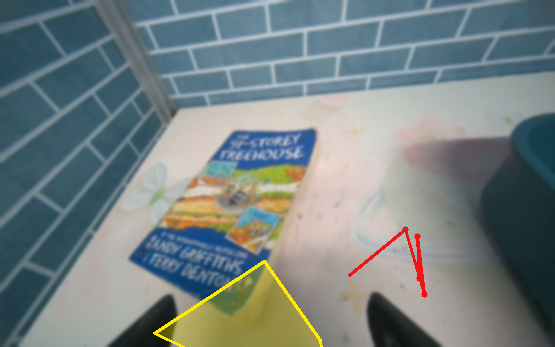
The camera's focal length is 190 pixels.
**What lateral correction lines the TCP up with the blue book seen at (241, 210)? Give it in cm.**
3.1cm to the left

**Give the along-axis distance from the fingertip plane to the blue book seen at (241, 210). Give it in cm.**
9.8cm

